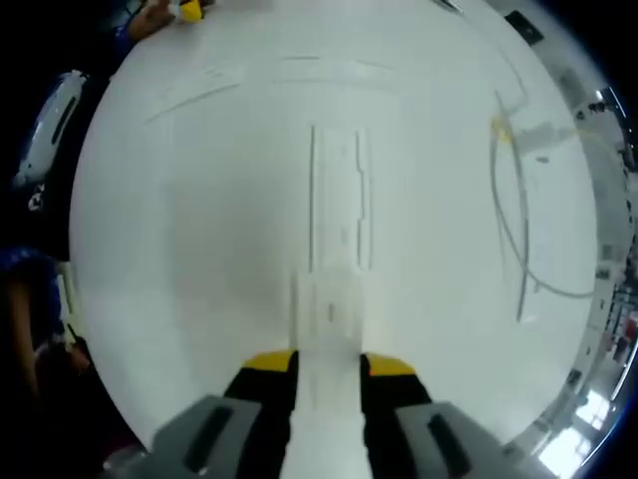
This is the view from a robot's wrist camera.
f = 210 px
point (x=267, y=182) depth estimate (cm) = 13.3
camera range to point (x=388, y=334) (cm) = 14.6
distance from camera to point (x=311, y=110) (cm) = 13.1
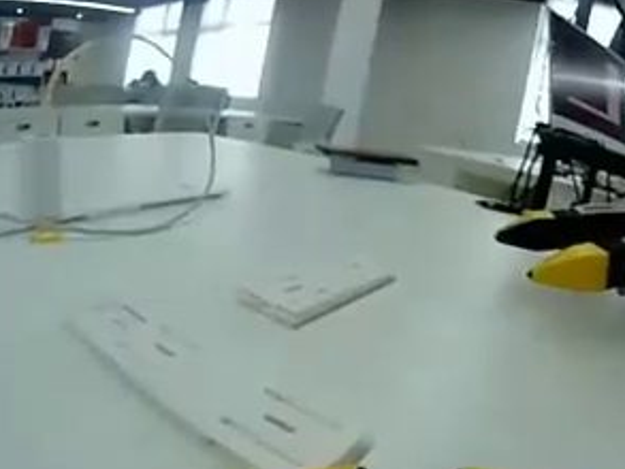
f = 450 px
the smaller socket holder cover at (x=318, y=293) depth estimate (cm) = 26.2
camera range to the long socket holder at (x=216, y=395) (cm) = 16.3
distance from camera to point (x=417, y=239) (cm) = 40.9
